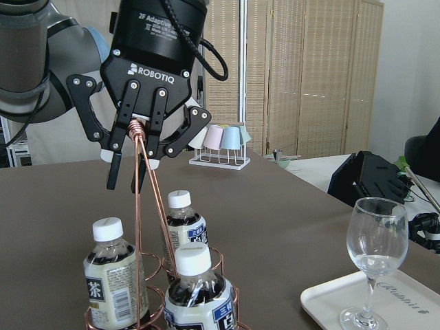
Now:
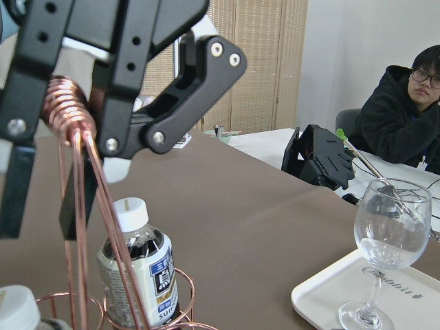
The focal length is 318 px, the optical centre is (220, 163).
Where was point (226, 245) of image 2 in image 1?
[258, 251]
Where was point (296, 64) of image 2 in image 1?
[368, 89]
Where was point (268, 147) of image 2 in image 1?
[327, 172]
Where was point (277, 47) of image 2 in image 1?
[347, 74]
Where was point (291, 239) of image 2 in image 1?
[317, 253]
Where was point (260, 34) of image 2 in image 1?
[329, 62]
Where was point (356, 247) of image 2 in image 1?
hidden
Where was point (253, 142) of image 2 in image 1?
[313, 167]
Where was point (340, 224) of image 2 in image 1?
hidden
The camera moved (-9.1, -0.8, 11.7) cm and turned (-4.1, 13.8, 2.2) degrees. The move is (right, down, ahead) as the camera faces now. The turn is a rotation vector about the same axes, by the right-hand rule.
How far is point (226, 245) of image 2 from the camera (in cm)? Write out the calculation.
In image 1: (258, 251)
Lens distortion: small
With the camera's turn undone = (258, 251) rotated by (4.1, -13.8, -2.2) degrees = (184, 227)
Disparity in x = 184 - 226 = -42 px
Pixels from centre = 184 - 220 = -36 px
Depth = (focal length * move right - pixels from centre * move ahead) / disparity = (318 * (-9.1) - (-36) * 11.7) / (-42) = (-2893.8 - (-421.2)) / (-42) = -2472.6 / (-42) = 58.9 cm
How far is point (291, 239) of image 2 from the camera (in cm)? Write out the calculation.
In image 1: (317, 253)
Lens distortion: small
With the camera's turn undone = (317, 253) rotated by (4.1, -13.8, -2.2) degrees = (239, 223)
Disparity in x = 239 - 291 = -52 px
Pixels from centre = 239 - 220 = 19 px
Depth = (focal length * move right - pixels from centre * move ahead) / disparity = (318 * (-9.1) - 19 * 11.7) / (-52) = (-2893.8 - 222.3) / (-52) = -3116.1 / (-52) = 59.9 cm
